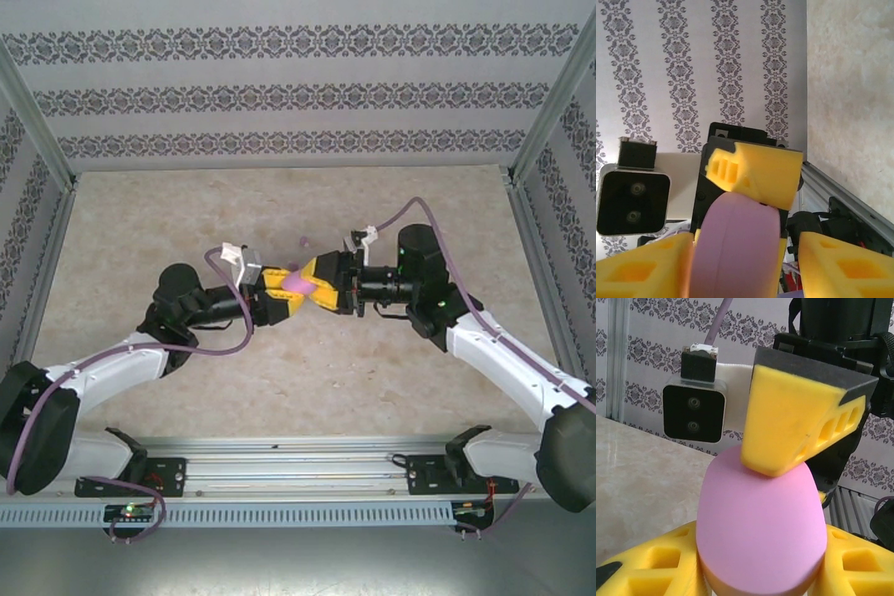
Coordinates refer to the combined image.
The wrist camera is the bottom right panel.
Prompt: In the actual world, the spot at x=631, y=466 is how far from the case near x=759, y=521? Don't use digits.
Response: fifty-five centimetres

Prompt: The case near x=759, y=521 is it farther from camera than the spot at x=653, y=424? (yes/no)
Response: no

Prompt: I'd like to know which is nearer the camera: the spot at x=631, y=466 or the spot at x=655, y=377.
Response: the spot at x=631, y=466

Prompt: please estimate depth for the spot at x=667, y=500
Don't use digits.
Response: forty-nine centimetres

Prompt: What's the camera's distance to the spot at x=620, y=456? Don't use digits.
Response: fifty-eight centimetres

